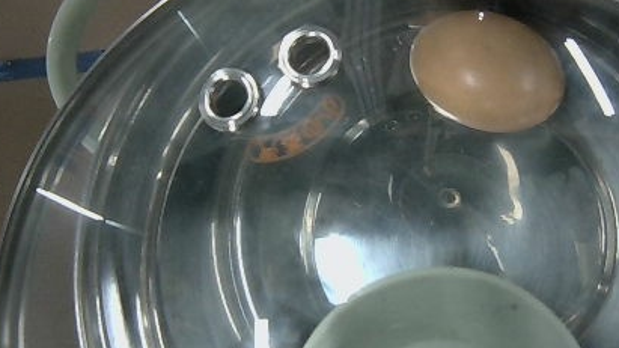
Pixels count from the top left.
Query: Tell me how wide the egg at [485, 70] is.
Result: That'd be about 2.4 in.
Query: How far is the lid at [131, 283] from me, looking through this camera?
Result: Maybe 8.8 in.
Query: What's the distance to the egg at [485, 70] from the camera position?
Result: Around 9.6 in.
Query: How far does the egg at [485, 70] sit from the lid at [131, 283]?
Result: Close to 5.4 in.
